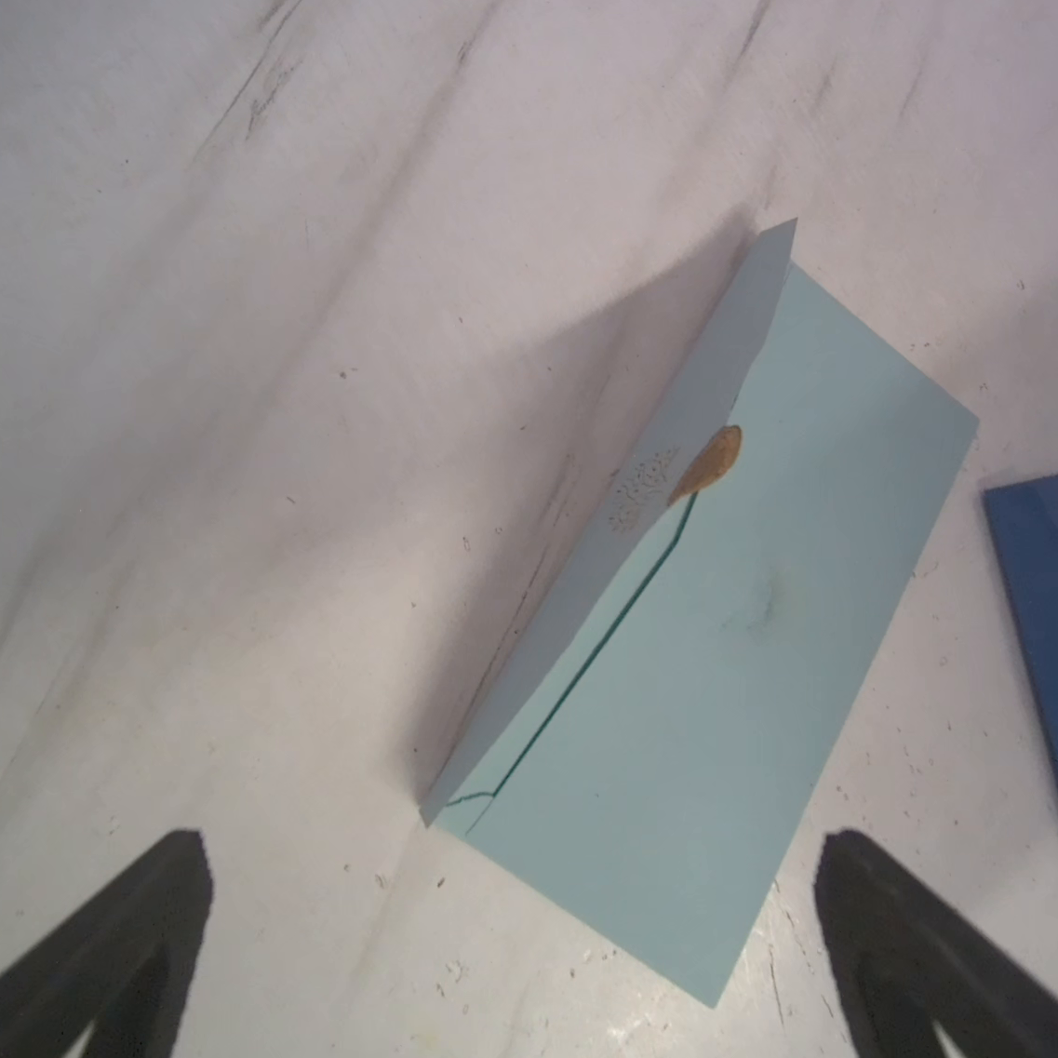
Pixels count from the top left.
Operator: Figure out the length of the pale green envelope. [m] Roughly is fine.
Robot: 0.22
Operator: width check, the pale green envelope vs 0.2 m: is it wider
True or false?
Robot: false
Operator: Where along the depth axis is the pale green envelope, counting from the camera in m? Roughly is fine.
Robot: 0.20
